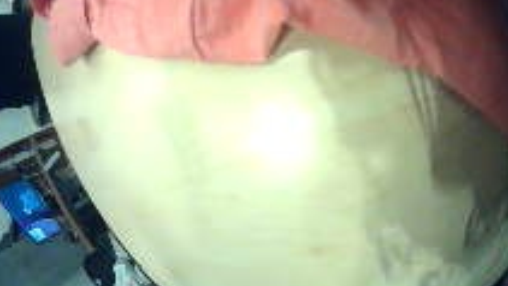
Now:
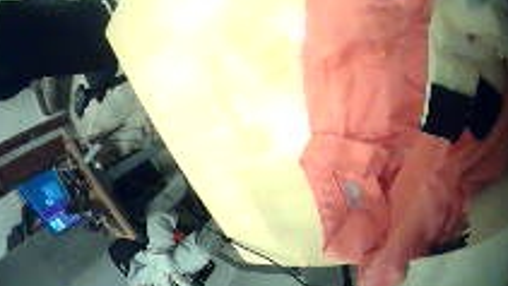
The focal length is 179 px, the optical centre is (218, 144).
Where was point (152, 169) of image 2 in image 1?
hidden
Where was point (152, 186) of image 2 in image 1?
hidden
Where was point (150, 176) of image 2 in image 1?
hidden
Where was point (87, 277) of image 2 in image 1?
out of view
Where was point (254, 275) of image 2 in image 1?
out of view
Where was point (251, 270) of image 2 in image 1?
out of view
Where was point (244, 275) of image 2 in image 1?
out of view
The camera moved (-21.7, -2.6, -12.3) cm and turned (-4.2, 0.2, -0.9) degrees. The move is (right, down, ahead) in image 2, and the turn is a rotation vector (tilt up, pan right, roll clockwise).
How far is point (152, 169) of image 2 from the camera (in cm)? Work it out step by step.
Match in image 1: hidden, so can't triangulate
Depth by eye ≈ 205.5 cm
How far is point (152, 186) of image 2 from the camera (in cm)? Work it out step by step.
Match in image 1: hidden, so can't triangulate
Depth by eye ≈ 197.6 cm
